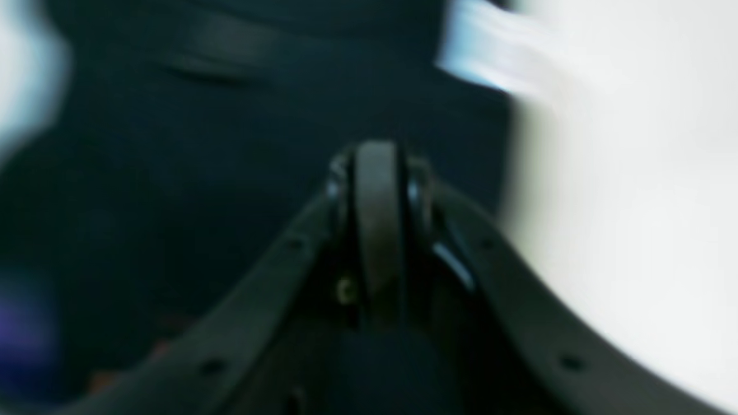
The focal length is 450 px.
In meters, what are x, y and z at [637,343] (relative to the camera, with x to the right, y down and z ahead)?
(0.117, 0.059, 0.189)

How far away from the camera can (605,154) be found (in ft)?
0.71

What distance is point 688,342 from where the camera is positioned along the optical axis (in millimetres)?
188

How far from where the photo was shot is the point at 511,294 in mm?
68

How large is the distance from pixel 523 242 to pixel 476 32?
0.384ft

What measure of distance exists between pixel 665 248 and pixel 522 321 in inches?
7.14

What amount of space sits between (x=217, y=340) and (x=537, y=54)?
228 millimetres

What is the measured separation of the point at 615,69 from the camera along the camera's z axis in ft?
0.76

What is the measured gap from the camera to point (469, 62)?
0.23 meters

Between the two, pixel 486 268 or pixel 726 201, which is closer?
pixel 486 268

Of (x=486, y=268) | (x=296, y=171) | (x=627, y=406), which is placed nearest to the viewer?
(x=627, y=406)

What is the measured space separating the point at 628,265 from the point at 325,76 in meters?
0.17

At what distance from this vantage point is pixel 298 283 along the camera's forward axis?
0.240 feet

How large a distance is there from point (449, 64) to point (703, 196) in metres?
0.14

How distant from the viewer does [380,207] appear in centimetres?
9.5

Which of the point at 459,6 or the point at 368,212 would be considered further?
the point at 459,6

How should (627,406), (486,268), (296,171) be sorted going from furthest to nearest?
(296,171) > (486,268) > (627,406)

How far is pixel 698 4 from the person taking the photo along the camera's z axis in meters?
0.24

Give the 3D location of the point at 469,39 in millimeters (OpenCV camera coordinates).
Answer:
(54, -90, 239)

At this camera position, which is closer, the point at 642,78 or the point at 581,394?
the point at 581,394

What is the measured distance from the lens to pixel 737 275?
0.644 ft

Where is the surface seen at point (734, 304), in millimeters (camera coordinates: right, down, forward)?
(164, 44, 193)

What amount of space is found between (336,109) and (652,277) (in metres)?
0.17
